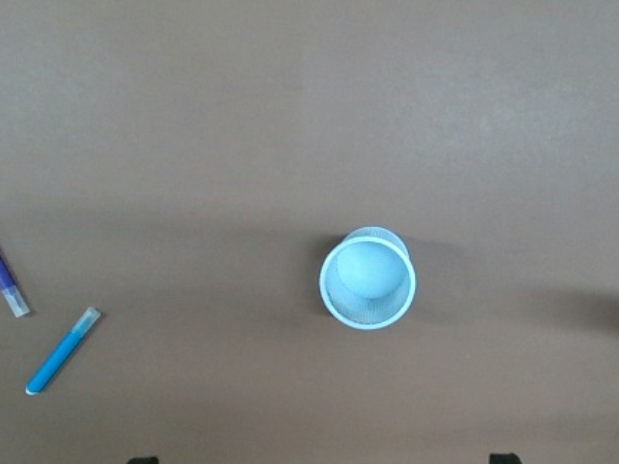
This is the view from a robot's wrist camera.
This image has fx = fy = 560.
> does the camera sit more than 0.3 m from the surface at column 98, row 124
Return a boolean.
True
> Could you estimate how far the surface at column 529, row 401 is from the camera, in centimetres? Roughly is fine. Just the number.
60
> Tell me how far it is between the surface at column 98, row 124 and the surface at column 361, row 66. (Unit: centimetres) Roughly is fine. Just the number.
29
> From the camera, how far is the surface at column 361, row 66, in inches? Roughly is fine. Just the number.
23
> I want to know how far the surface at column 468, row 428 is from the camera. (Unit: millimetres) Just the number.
615
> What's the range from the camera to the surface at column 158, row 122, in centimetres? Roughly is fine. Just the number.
62
